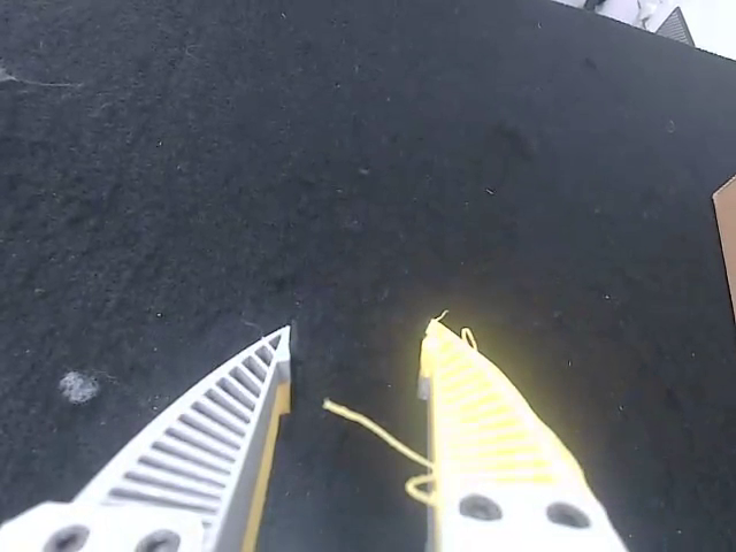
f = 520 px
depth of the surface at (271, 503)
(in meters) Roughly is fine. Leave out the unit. 0.17
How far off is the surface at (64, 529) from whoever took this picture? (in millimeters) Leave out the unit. 70
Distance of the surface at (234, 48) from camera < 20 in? yes
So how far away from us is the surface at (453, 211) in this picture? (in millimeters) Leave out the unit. 249
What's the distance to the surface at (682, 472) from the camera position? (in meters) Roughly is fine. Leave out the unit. 0.20
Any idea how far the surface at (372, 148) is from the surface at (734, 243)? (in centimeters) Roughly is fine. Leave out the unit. 20
